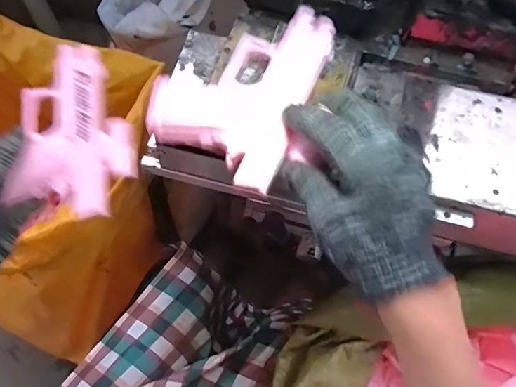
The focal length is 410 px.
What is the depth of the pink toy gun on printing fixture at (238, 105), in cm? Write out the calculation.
Edges: (329, 18), (234, 185)
True size ≈ 14.5 cm
Size in pixels = sqrt((329 - 234)^2 + (185 - 18)^2) = 192 px
Distance = focal length * true size / size in pixels = 410 * 14.5 / 192 = 31.0 cm
